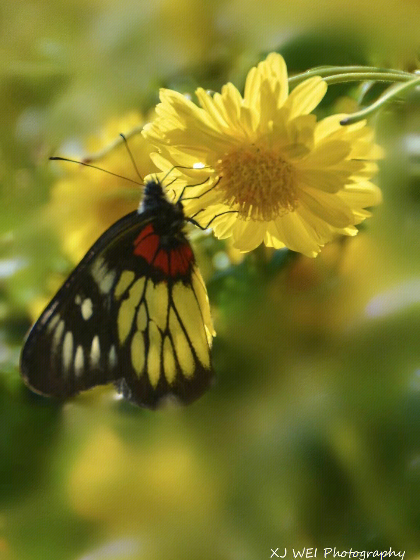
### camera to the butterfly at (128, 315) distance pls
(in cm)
16.2 cm from the camera.

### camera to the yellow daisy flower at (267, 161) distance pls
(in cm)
13.9 cm from the camera.

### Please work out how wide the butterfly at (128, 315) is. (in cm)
Approximately 3.3 cm.

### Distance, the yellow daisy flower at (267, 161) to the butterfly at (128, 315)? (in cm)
About 4.4 cm.

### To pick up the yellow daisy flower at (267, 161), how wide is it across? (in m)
0.040 m or so.

